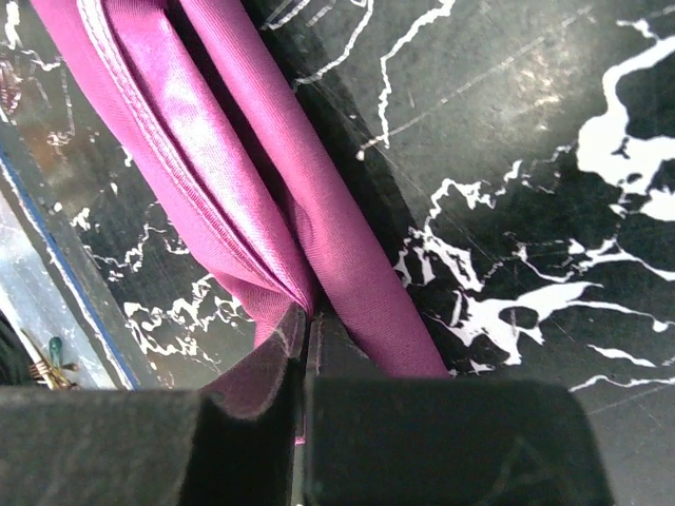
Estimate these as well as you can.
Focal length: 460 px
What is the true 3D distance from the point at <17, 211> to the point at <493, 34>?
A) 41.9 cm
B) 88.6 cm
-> A)
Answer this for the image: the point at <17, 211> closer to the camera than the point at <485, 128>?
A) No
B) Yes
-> A)
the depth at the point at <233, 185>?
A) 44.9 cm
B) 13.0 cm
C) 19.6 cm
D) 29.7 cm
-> B)
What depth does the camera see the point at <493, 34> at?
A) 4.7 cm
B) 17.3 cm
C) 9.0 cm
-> C)
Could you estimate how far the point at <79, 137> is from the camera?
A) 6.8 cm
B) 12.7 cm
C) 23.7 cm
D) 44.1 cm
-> C)
